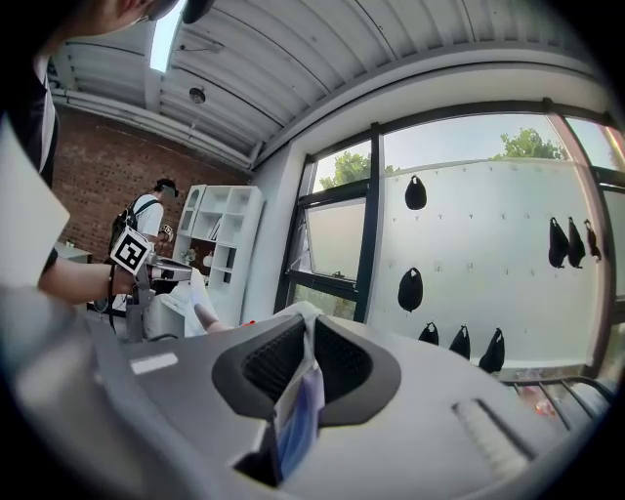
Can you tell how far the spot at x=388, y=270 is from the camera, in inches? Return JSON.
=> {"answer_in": 36.2}
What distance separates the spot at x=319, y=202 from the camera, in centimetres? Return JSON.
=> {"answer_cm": 145.9}
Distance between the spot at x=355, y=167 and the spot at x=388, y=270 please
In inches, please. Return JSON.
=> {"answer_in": 38.8}
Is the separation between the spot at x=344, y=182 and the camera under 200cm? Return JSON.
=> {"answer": true}
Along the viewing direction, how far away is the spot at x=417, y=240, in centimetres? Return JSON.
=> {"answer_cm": 82.6}
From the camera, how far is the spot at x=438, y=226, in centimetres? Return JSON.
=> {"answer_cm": 74.4}
